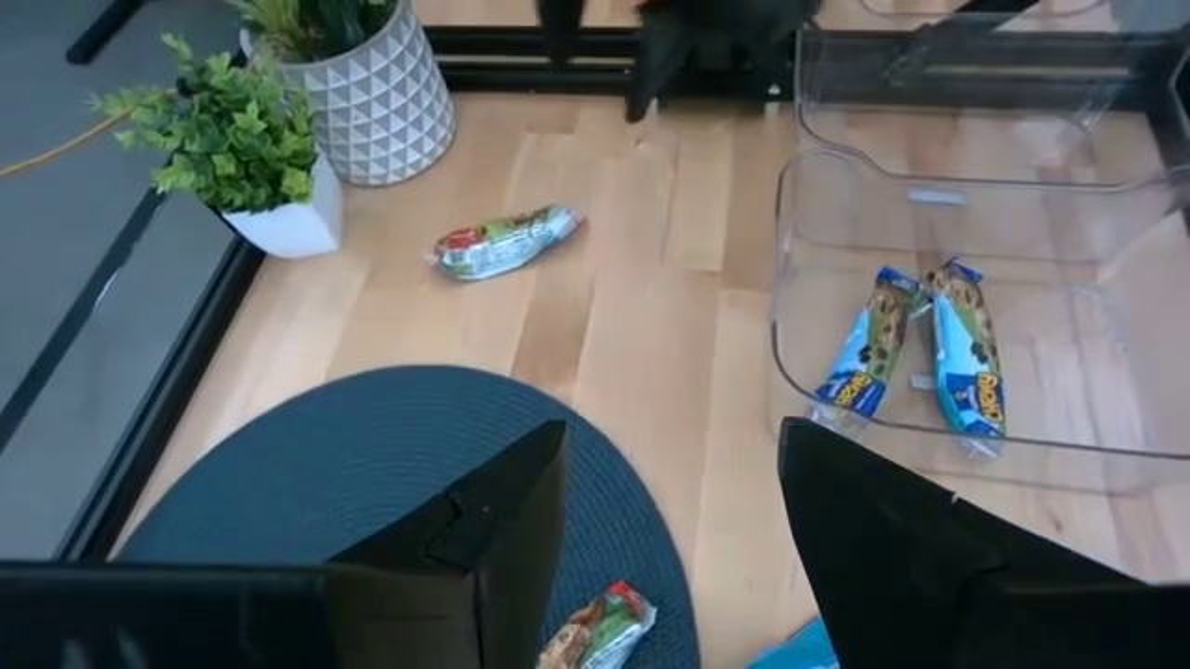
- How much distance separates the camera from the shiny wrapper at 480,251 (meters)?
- Around 0.464 meters.
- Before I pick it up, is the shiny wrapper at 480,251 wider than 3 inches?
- No.
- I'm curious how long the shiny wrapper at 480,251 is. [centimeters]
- It measures roughly 11.5 centimeters.
